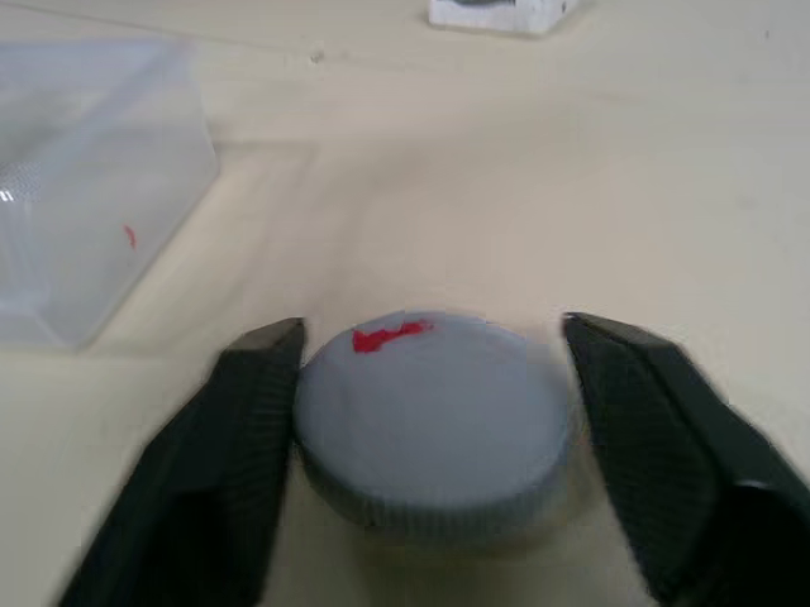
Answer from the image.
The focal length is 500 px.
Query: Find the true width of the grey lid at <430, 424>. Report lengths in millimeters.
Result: About 47 mm
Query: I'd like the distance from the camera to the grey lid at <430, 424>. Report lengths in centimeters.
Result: About 8.1 cm
